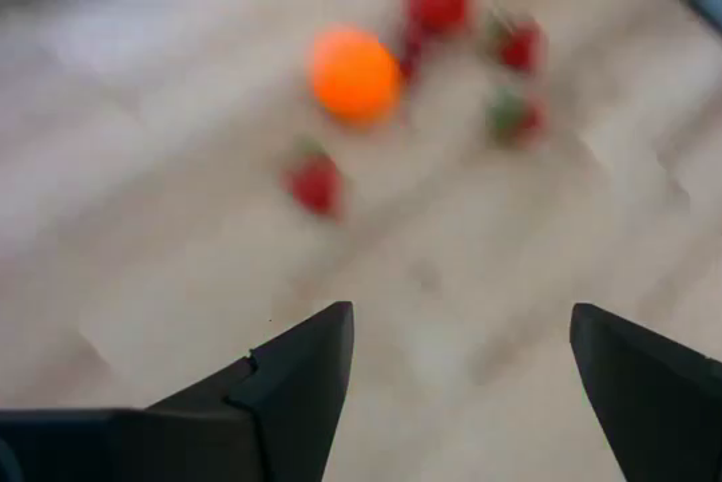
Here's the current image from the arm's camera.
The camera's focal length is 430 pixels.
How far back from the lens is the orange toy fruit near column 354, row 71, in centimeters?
24.6
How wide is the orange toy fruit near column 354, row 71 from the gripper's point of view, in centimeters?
5.1
